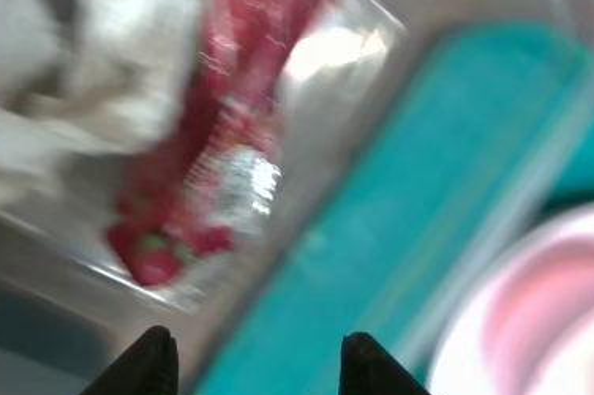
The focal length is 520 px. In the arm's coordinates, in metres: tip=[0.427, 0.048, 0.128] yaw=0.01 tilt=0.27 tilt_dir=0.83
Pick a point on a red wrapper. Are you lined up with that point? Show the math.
Red wrapper: at (201, 176)
Spot straight below the gripper: (202, 172)
Gap right in the picture ~ -0.004 m
Gap up in the picture ~ 0.010 m
Picture right, in the arm's axes = (cos(yaw), sin(yaw)) = (cos(0.01), sin(0.01)) = (1.000, 0.010)
Picture up, in the arm's axes = (-sin(yaw), cos(yaw)) = (-0.010, 1.000)
Move = gap right * picture right + gap up * picture up = -0.004 * (1.000, 0.010) + 0.010 * (-0.010, 1.000) = (-0.004, 0.010) m
New position = tip + move = (0.427, 0.048) + (-0.004, 0.010) = (0.423, 0.058) m
Distance to move = sqrt((-0.004)**2 + 0.010**2) = 0.011 m
Lined up (within 0.02 m)? 0.011 < 0.02, so yes
